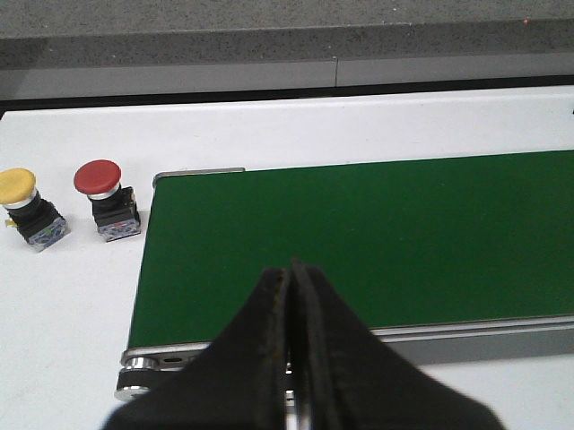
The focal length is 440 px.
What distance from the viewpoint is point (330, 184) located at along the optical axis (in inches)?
14.57

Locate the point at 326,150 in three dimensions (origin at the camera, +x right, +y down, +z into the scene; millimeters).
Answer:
(44, -51, 494)

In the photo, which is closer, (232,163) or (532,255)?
(532,255)

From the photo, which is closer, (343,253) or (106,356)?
(343,253)

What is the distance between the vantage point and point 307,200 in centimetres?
36.0

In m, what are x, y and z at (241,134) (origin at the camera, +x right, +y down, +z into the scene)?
(-0.054, -0.070, 0.513)

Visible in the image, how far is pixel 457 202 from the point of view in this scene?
354 mm

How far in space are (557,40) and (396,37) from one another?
184 millimetres

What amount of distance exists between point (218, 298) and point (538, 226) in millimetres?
245

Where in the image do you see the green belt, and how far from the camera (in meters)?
(386,233), 0.336 meters

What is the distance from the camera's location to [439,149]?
0.491 metres

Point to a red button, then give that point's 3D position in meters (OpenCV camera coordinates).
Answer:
(100,177), at (-0.158, -0.015, 0.373)

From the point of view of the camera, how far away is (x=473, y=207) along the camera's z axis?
350mm

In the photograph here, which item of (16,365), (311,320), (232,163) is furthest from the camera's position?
(232,163)

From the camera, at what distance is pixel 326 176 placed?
37.6 centimetres

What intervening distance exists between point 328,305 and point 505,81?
22.12 inches

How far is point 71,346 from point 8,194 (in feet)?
0.437

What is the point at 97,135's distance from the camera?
51.5 cm

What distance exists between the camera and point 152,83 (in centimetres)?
53.6

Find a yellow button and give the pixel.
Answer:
[20, 185]
